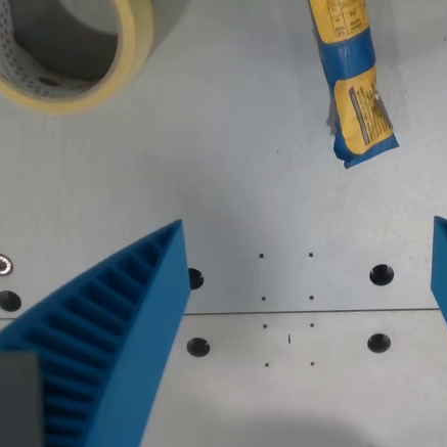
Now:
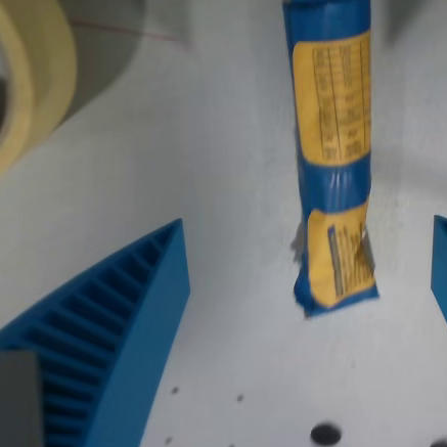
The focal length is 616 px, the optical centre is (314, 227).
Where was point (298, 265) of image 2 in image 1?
[333, 134]
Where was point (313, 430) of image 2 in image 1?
[371, 273]
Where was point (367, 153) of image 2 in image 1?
[367, 28]
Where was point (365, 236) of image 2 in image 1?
[378, 99]
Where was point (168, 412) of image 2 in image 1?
[258, 275]
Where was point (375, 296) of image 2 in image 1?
[396, 146]
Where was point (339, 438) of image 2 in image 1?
[392, 277]
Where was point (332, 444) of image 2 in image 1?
[388, 283]
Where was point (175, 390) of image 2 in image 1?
[261, 255]
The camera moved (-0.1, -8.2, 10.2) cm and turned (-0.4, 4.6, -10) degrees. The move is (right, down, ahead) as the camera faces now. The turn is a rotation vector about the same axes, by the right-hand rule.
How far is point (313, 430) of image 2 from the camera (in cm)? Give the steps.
Same point in image 1: (371, 273)
Lens distortion: small
Without the rotation = (371, 273) rotated by (0.4, -4.6, 10) degrees = (313, 273)
Shift in y = 273 - 430 = -157 px
Pixels from centre = 273 - 227 = 46 px
Depth = (focal length * move down - pixels from centre * move ahead) / shift = (616 * (-8.2) - 46 * 10.2) / (-157) = (-5051.2 - 469.2) / (-157) = -5520.4 / (-157) = 35.2 cm
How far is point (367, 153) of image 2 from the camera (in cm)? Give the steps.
Same point in image 1: (367, 28)
Lens distortion: small
Without the rotation = (367, 28) rotated by (0.4, -4.6, 10) degrees = (352, 32)
Shift in y = 32 - 153 = -121 px
Pixels from centre = 32 - 227 = -195 px
Depth = (focal length * move down - pixels from centre * move ahead) / shift = (616 * (-8.2) - (-195) * 10.2) / (-121) = (-5051.2 - (-1989)) / (-121) = -3062.2 / (-121) = 25.3 cm
